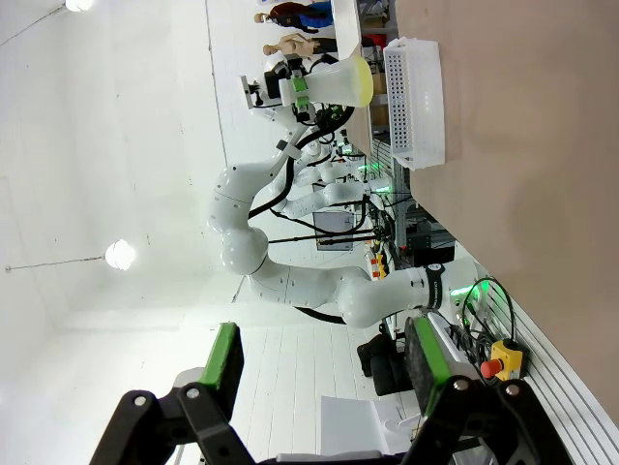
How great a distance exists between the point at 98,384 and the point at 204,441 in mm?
3598

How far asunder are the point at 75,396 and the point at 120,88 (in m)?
3.559

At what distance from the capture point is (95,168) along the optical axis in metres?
3.895

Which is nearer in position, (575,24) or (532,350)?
(575,24)

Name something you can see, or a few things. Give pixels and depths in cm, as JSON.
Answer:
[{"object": "flask", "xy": [339, 79], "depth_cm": 61.0}]

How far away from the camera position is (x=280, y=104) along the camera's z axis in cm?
71.0

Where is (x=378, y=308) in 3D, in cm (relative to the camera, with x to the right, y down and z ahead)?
(16.2, 17.5, 85.2)

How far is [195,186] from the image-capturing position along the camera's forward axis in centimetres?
429.7

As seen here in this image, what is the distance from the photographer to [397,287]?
888 mm

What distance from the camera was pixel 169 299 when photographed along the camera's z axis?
161.10 inches

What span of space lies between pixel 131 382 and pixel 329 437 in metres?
2.432

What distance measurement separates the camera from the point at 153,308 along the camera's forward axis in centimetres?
391.2

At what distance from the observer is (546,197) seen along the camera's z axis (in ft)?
1.208

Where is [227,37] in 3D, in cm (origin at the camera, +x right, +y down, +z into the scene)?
(-106.7, -249.3, 375.7)

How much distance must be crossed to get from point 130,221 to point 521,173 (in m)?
4.725

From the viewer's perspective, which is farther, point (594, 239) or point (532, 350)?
point (532, 350)

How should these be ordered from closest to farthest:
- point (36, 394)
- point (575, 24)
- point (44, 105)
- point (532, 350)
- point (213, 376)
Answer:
point (213, 376), point (575, 24), point (532, 350), point (36, 394), point (44, 105)

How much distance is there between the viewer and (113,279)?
178.08 inches
